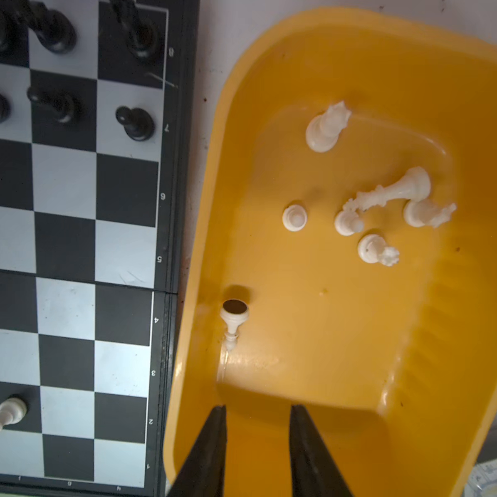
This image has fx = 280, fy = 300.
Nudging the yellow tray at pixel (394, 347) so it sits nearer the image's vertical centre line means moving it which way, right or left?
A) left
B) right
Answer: A) left
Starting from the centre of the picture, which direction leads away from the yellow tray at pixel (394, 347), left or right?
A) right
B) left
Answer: B) left
